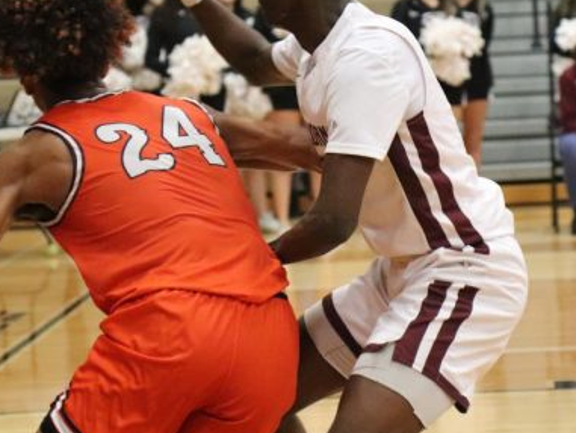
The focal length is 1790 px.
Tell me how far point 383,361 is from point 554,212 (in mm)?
7749

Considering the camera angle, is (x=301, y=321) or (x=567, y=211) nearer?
(x=301, y=321)

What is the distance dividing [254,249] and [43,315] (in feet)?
16.7

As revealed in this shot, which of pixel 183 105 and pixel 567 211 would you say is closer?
pixel 183 105

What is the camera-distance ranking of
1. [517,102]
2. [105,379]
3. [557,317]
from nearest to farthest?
[105,379]
[557,317]
[517,102]

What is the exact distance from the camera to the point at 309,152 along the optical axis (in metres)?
3.60

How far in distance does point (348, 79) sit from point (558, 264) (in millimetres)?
6216

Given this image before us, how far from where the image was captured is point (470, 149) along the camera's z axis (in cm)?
1078

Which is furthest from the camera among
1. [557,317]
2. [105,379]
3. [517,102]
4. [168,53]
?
[517,102]

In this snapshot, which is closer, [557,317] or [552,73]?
[557,317]

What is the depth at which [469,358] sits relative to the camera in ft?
11.3

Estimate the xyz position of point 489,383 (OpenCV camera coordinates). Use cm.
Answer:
(72, 60, 642)

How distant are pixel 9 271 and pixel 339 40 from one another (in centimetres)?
685

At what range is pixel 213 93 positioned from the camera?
34.5 ft

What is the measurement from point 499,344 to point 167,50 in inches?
293

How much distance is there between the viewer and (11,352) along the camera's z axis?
742 centimetres

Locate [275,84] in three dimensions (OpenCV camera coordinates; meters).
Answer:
(-0.03, -0.32, 4.30)

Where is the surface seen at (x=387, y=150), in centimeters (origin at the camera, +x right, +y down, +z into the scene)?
(19, -12, 337)

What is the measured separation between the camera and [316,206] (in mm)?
3316

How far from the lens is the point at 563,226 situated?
36.3 feet

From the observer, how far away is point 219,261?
330 cm

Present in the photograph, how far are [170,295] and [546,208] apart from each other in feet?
29.9

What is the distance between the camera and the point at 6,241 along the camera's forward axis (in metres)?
11.6
